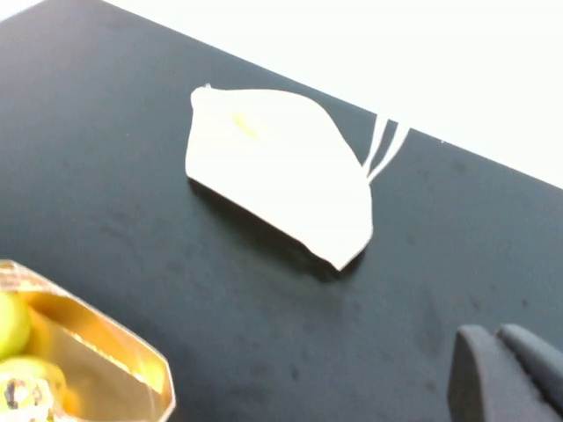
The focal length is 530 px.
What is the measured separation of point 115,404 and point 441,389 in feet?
0.739

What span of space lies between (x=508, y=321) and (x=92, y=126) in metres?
0.407

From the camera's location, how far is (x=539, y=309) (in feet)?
1.426

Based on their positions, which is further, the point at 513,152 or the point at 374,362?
the point at 513,152

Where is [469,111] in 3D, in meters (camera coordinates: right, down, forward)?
(0.209, -0.113, 0.570)

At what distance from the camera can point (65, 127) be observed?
1.655ft

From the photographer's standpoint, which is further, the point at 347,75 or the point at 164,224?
the point at 347,75

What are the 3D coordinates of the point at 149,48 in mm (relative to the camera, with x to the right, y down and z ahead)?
(-139, -189, 598)

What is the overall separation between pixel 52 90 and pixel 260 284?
0.994ft

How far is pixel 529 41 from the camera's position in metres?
0.517

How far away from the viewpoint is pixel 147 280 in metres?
0.408

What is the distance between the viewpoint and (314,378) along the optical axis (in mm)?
373

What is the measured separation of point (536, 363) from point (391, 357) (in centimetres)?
30.8

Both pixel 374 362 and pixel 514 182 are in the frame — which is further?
pixel 514 182

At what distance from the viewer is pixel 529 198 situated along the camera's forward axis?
0.520 meters

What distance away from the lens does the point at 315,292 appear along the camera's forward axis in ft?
1.376

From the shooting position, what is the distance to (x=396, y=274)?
1.443 ft

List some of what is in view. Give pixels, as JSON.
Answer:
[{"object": "eraser", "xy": [247, 125]}]
